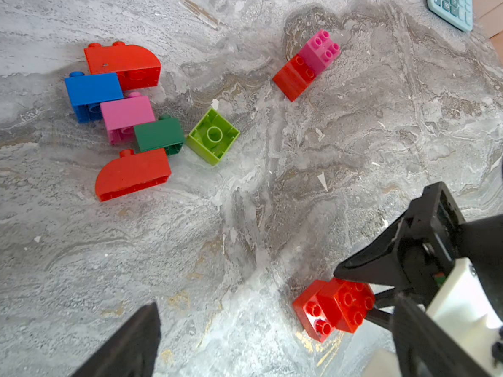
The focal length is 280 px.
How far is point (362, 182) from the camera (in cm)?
32.2
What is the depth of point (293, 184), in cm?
28.0
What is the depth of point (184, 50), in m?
0.265
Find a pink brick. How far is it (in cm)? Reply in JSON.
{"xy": [128, 112], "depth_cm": 19.9}
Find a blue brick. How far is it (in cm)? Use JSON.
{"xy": [91, 89], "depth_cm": 19.2}
